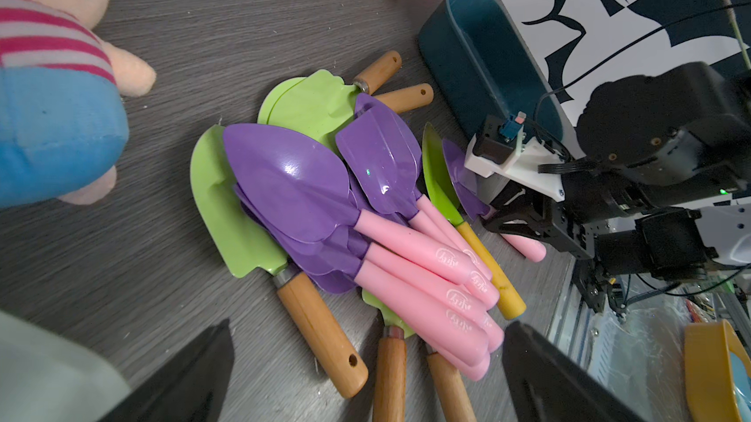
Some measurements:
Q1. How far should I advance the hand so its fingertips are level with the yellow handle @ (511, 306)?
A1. 144mm.

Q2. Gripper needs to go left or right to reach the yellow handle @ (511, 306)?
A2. Right.

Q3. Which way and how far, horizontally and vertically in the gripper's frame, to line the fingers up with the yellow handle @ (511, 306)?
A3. 148mm to the right, 152mm down.

